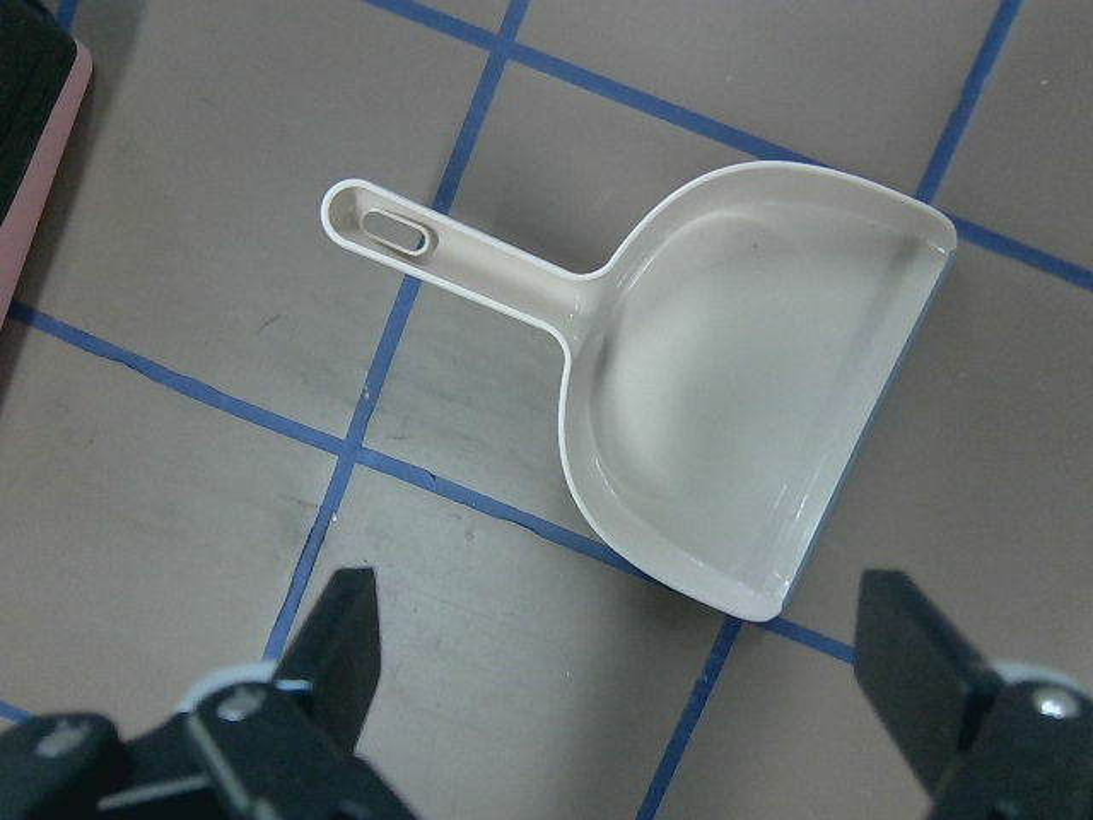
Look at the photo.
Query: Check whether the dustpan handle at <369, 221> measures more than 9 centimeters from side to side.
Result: No
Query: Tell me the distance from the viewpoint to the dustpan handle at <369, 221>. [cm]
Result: 44.5 centimeters
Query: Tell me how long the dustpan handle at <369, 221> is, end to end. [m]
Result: 0.160 meters
